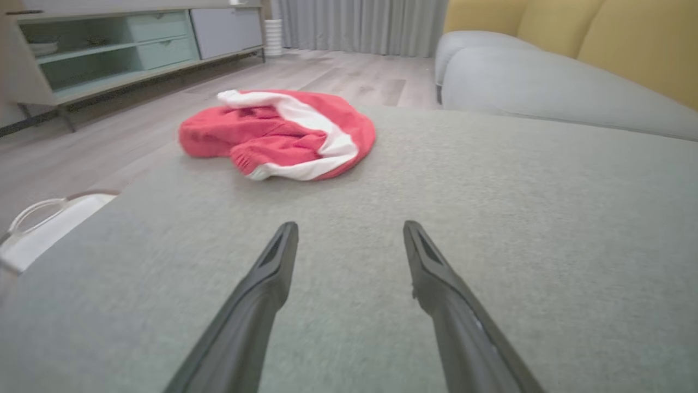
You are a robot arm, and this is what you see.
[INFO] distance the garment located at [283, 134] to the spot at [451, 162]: 17.5 cm
